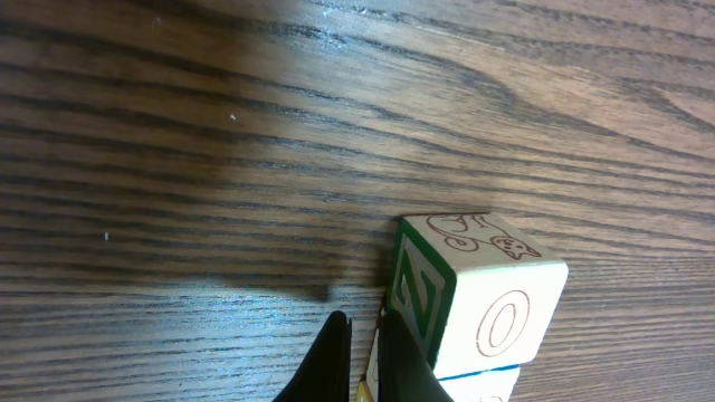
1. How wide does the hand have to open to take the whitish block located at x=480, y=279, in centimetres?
4.4
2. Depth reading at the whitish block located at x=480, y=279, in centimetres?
7.6
